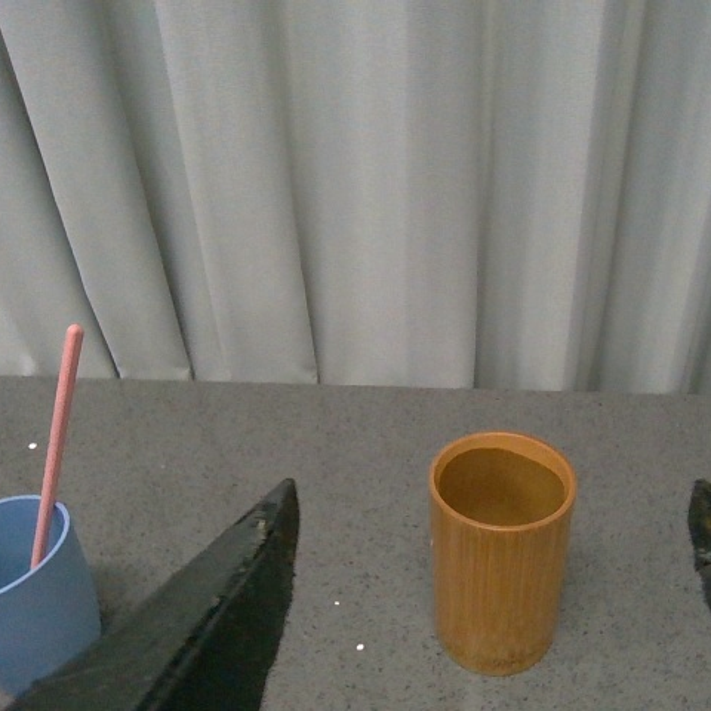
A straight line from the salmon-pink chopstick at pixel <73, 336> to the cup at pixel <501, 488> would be 264 mm long.
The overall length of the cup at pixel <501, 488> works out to 148 mm.
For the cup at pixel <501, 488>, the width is 75 mm.
